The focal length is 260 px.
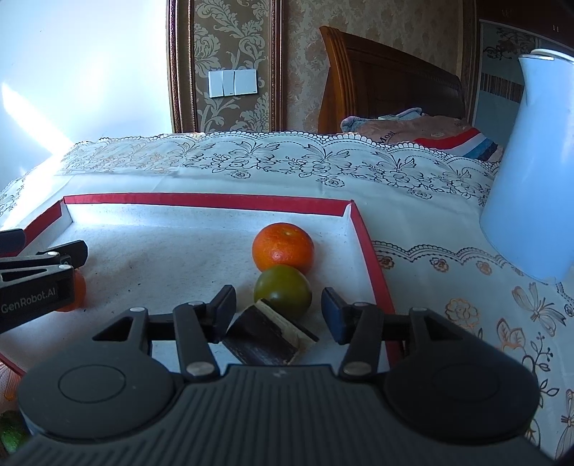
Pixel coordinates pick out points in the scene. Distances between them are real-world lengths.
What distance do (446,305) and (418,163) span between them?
0.325 meters

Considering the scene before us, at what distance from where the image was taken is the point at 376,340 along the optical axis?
0.224 feet

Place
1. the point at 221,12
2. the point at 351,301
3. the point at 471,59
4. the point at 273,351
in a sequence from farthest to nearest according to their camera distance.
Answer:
the point at 471,59
the point at 221,12
the point at 351,301
the point at 273,351

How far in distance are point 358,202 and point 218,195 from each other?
15.2 cm

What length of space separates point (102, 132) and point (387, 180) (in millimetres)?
815

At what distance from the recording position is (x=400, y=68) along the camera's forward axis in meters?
1.180

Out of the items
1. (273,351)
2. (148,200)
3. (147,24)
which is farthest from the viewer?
(147,24)

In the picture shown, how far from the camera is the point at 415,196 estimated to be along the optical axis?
12.12 inches

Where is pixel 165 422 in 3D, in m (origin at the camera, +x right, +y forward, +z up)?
(-0.021, 0.037, -0.037)

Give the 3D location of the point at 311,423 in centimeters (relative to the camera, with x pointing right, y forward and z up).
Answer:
(0.6, 4.0, -3.7)

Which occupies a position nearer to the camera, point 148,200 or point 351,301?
point 351,301

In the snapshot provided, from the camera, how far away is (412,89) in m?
1.276

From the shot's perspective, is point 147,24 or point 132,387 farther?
point 147,24

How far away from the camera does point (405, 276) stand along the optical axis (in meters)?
0.191

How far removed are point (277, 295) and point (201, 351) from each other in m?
0.083

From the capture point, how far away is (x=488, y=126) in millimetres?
2342

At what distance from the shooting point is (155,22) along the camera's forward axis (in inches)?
22.00

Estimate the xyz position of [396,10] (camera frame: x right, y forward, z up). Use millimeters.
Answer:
(692, 1069, 1268)

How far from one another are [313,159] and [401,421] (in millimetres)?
396

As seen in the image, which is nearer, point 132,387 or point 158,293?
point 132,387

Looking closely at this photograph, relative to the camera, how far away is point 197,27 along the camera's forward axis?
2.036ft

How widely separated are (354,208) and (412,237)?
0.074 metres

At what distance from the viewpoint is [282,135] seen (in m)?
0.485
